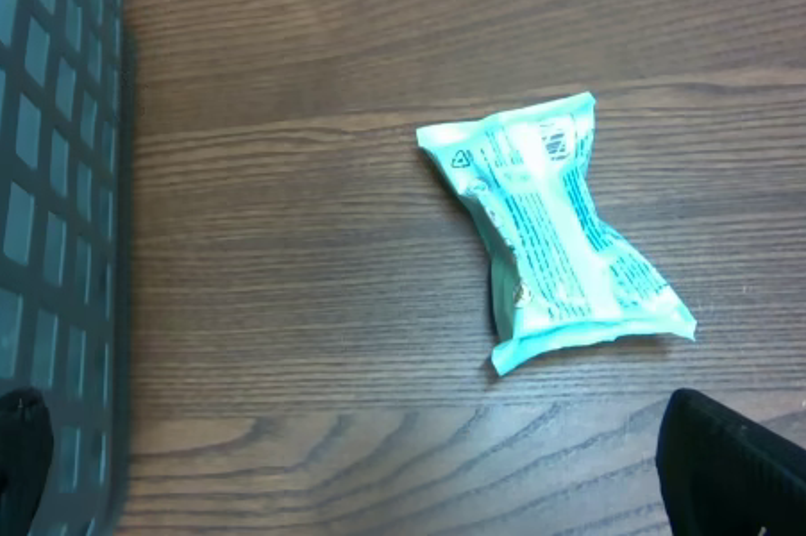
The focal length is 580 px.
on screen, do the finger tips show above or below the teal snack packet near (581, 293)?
The finger tips appear below the teal snack packet near (581, 293) in the picture.
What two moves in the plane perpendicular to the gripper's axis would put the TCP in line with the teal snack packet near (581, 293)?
The gripper should go 9.7 cm right and 6.0 cm down.
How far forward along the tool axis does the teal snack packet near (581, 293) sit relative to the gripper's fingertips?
I'd say 12.7 cm.
